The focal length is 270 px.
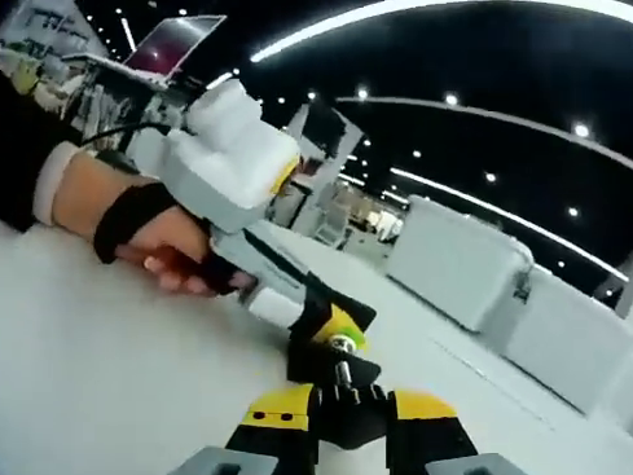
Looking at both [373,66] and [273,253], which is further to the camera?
[373,66]

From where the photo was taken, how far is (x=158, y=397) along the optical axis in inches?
3.50

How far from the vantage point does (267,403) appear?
8.5 centimetres

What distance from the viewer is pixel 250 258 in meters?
0.152

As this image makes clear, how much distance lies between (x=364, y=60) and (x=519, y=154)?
2.496 m

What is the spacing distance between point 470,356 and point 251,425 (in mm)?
465

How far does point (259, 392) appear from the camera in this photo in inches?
5.05

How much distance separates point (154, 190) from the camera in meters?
0.136

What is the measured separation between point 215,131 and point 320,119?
189.6 centimetres

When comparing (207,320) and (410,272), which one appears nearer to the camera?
(207,320)

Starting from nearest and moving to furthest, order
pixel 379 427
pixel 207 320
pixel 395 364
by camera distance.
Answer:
pixel 379 427, pixel 207 320, pixel 395 364

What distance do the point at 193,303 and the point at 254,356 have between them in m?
0.060

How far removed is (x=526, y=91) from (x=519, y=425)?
308.5 cm

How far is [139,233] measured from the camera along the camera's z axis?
0.449ft

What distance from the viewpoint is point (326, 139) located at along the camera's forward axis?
6.527 feet

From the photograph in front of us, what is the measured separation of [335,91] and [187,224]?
4686 millimetres

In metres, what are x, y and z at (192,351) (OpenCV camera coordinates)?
(-0.072, 0.061, 0.132)

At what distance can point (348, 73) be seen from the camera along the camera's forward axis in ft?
11.484

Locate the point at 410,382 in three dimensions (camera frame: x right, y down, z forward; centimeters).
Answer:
(8.6, 13.6, 21.9)

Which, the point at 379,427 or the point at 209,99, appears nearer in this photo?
the point at 379,427

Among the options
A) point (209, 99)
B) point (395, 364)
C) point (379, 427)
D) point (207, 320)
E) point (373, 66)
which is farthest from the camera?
point (373, 66)

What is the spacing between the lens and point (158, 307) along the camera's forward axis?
0.492 ft

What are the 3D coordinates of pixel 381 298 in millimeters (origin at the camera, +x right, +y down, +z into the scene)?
(127, 120, 520)
